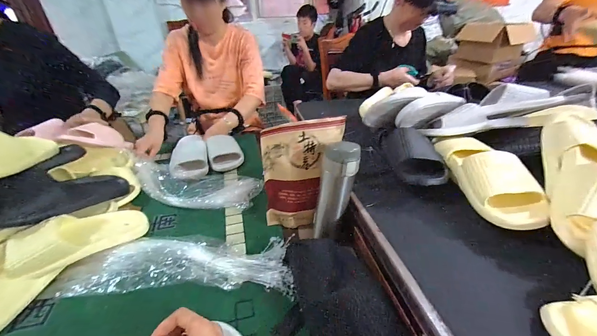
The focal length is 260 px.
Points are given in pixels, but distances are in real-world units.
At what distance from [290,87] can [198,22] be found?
57.14 inches

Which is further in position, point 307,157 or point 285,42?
point 285,42

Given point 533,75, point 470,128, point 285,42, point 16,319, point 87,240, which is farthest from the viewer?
point 285,42

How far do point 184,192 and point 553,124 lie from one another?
0.796 metres

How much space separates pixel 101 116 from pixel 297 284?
88.8cm

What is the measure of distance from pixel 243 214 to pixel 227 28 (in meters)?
0.765

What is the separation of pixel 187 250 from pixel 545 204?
62.0cm

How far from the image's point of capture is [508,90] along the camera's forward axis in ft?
1.902

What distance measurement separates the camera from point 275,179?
0.521 m

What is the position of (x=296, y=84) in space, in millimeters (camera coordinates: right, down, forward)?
(-14, -761, 2327)

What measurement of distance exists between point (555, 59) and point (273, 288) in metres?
1.536

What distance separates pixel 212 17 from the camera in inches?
36.52

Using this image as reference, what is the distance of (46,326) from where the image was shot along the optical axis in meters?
0.419

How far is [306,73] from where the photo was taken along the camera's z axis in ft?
7.591

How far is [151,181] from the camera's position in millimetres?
681

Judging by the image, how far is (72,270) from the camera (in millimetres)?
472

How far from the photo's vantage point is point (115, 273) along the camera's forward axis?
18.47 inches

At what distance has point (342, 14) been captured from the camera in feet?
8.096

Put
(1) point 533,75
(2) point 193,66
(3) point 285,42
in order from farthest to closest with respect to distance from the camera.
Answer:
(3) point 285,42
(1) point 533,75
(2) point 193,66

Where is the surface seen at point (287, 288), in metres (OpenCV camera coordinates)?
(-0.020, 0.209, 0.446)

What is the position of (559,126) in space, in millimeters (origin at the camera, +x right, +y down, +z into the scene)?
(478, -77, 469)

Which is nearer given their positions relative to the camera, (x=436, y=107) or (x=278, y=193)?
(x=278, y=193)

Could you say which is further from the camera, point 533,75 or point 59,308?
point 533,75
